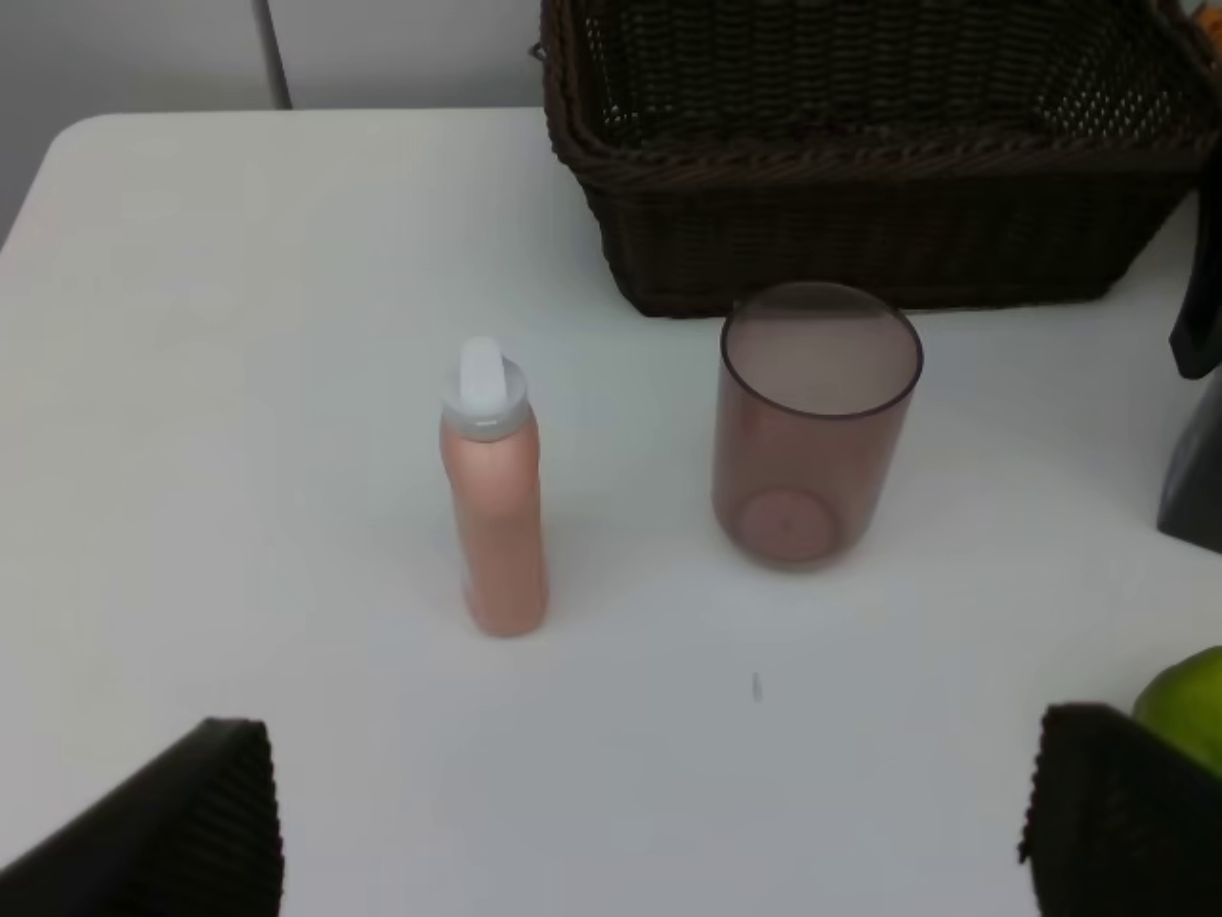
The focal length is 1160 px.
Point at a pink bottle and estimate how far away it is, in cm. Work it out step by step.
Pixel: (497, 501)
Endpoints: (452, 491), (539, 482)
Apparent span = √((539 - 452)² + (491 - 482)²) = 87 px
Actual span ≈ 2.9 cm
Distance from the camera = focal length · actual span / apparent span = 1160 · 2.9 / 87 = 38.7 cm
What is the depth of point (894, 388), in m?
0.412
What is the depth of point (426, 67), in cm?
67.2
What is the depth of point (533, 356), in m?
0.540
